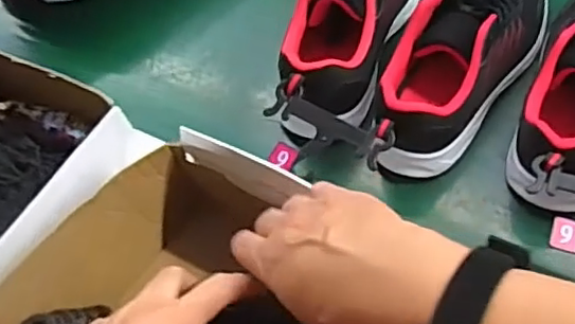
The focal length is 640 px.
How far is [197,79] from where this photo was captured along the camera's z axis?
0.656 m

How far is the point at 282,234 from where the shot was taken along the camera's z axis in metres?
0.359

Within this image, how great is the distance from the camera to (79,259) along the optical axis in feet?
1.559

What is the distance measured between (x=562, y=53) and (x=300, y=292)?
0.316 meters

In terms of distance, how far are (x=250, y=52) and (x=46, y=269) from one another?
304mm

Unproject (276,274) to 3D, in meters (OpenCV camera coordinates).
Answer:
(-0.003, 0.058, 0.350)

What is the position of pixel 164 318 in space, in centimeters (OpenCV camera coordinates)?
(-5.7, 7.6, 35.0)

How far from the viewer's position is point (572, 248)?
0.400 metres

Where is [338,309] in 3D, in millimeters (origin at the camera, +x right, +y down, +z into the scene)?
(26, 69, 310)

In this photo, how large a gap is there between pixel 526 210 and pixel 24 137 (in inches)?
15.73

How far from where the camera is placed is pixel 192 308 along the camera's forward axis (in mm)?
359

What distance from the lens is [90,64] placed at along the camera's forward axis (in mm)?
791

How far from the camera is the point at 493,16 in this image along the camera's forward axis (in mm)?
514

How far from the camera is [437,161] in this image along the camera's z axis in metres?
0.529

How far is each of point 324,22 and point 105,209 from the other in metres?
0.263

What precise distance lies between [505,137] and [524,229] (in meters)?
0.092

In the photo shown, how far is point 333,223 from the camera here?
0.335m

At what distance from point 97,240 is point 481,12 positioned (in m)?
0.351
